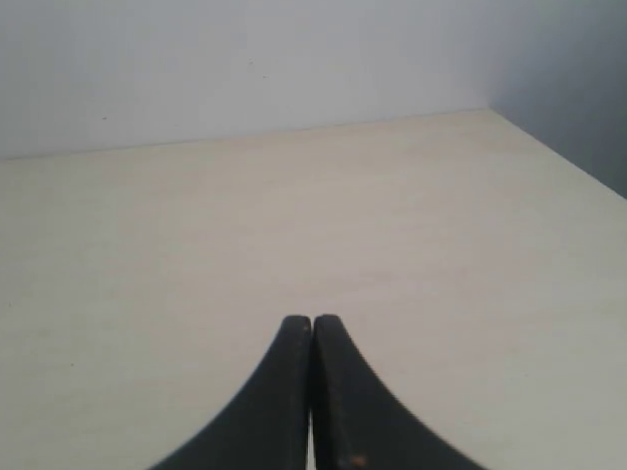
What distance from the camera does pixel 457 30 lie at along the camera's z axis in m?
0.619

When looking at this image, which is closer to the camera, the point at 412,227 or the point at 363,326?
the point at 363,326

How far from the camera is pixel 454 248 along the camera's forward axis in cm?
44.9

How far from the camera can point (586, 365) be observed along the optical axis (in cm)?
34.0

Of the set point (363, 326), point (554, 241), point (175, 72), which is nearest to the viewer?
point (363, 326)

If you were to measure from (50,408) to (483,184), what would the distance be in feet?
1.461

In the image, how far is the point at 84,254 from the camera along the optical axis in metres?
0.460

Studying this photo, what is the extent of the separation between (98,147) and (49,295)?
0.936ft

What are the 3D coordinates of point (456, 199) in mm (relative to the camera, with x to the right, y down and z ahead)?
(149, -37, 514)

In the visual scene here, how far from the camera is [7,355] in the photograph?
36.2 centimetres

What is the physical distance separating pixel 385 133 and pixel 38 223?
42.5 centimetres

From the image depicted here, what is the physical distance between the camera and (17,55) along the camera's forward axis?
1.805 ft

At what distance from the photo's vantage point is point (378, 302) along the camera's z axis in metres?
0.397

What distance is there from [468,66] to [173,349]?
0.523m

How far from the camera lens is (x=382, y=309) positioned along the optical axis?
389mm

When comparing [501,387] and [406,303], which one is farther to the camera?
[406,303]

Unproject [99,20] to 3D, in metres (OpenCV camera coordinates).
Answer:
(-0.236, -0.237, 0.540)

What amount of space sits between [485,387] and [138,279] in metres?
0.287

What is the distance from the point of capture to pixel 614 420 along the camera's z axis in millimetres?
307

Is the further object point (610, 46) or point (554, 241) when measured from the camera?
point (610, 46)

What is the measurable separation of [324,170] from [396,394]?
31.3cm

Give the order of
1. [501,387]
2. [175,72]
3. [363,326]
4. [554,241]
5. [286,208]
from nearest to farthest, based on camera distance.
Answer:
[501,387], [363,326], [554,241], [286,208], [175,72]

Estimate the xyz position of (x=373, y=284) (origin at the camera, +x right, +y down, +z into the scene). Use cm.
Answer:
(5.0, 4.1, 41.3)
